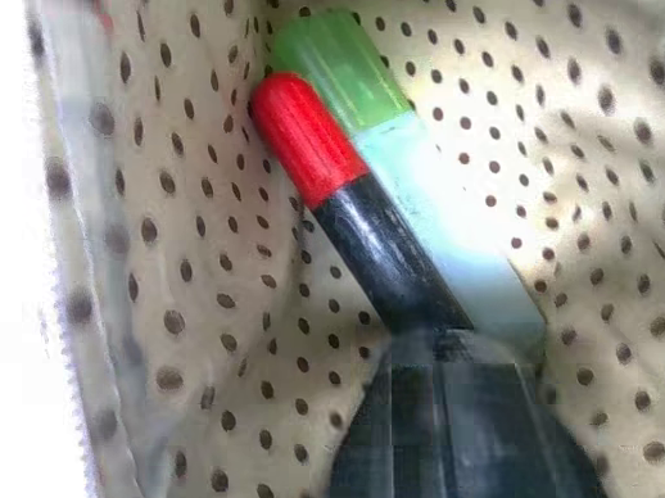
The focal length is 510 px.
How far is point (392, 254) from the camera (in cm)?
11.3
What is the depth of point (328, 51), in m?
0.13
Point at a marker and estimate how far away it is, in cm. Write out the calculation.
Pixel: (347, 199)
Endpoints: (326, 231), (384, 193)
Size in pixels = √((384 − 326)² + (231 − 193)²) = 69 px
True size ≈ 1.6 cm
Depth = focal length × true size ÷ size in pixels = 510 × 1.6 ÷ 69 = 11.8 cm
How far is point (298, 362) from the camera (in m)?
0.12
